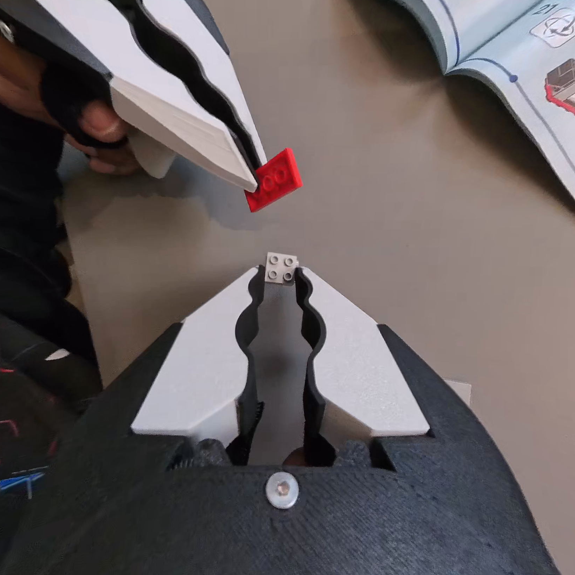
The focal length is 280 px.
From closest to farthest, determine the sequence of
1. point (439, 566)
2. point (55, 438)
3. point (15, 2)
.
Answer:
point (439, 566), point (15, 2), point (55, 438)

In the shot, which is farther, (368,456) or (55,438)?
(55,438)

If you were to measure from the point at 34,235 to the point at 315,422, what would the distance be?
29.6 cm

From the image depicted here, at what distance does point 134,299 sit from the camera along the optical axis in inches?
8.04

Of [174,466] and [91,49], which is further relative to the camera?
[91,49]

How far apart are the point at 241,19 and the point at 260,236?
164mm

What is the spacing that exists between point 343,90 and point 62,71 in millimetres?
144

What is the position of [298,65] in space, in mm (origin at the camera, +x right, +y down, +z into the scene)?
(7, -145, 190)

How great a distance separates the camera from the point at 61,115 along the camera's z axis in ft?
0.421

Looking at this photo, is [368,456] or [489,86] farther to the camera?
[489,86]

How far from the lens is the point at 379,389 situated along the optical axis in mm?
74

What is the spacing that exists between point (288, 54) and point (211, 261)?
0.147 m

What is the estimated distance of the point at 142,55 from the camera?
0.378 ft

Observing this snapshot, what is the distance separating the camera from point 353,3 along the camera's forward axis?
7.25 inches

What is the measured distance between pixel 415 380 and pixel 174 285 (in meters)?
0.166

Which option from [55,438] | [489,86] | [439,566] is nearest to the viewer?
[439,566]

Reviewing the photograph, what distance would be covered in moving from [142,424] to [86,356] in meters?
0.244

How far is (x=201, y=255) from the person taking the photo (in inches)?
7.57

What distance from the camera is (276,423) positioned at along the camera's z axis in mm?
161

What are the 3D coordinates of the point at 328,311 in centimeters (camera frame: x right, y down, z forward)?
(1.5, 0.9, 10.2)

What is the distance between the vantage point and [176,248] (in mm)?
199

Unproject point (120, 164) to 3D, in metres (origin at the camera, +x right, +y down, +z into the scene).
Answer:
(-0.114, -0.083, 0.193)

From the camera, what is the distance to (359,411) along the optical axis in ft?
0.223
